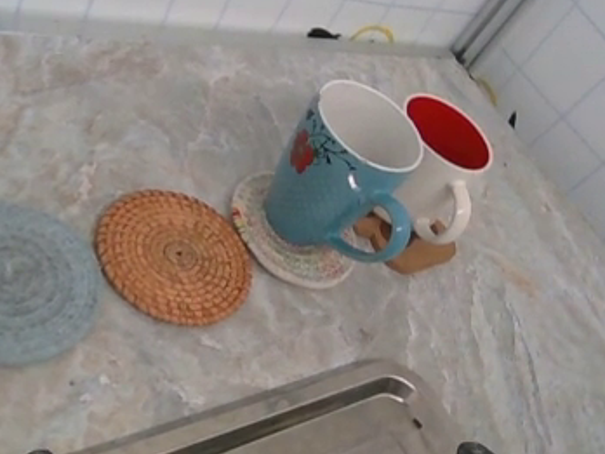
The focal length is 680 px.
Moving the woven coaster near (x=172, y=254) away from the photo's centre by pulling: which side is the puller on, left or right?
Left

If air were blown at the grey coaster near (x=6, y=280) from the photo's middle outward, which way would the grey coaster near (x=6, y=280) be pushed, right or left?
Left

